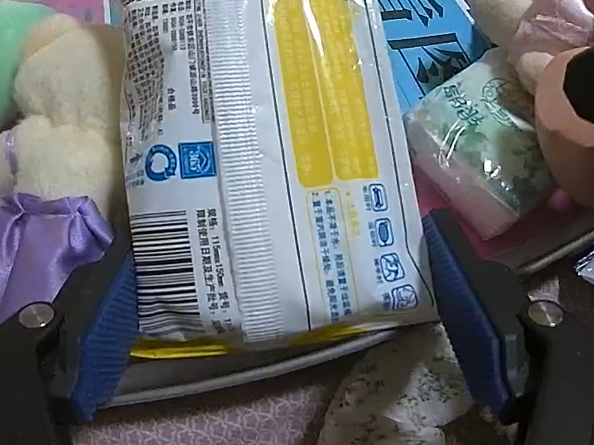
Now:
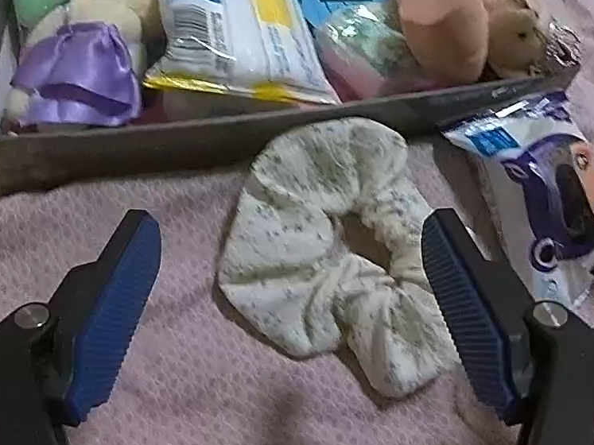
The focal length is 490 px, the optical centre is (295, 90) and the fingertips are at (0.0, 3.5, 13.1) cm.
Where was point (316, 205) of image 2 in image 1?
[429, 424]
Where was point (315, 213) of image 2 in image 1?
[428, 436]
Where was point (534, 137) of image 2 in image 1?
out of view
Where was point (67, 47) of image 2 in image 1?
[21, 242]
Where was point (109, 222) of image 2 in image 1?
out of view
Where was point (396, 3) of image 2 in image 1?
[518, 77]
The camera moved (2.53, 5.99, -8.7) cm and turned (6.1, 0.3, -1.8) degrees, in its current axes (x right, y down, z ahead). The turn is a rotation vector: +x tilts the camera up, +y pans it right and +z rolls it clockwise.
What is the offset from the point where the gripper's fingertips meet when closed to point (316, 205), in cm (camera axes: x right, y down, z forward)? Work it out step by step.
In image 1: (429, 424)
Lens distortion: too large to triangulate
Depth by eye ≈ 18.6 cm
Right of the camera = (x - centre x) · depth / focal length = (316 - 295) · 18.6 / 490 = 0.8 cm
Down from the camera = (y - centre y) · depth / focal length = (205 - 90) · 18.6 / 490 = 4.4 cm
From the fingertips = (right, down, depth) - fingertips = (0.8, 4.4, 18.6) - (0.0, 3.5, 13.1) = (0.8, 0.9, 5.5) cm
Between the fingers? no
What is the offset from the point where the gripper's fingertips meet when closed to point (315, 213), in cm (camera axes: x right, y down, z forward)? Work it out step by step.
In image 1: (428, 436)
Lens distortion: too large to triangulate
Depth by eye ≈ 18.3 cm
Right of the camera = (x - centre x) · depth / focal length = (315 - 295) · 18.3 / 490 = 0.7 cm
Down from the camera = (y - centre y) · depth / focal length = (213 - 90) · 18.3 / 490 = 4.6 cm
From the fingertips = (right, down, depth) - fingertips = (0.7, 4.6, 18.3) - (0.0, 3.5, 13.1) = (0.7, 1.1, 5.2) cm
Between the fingers? no
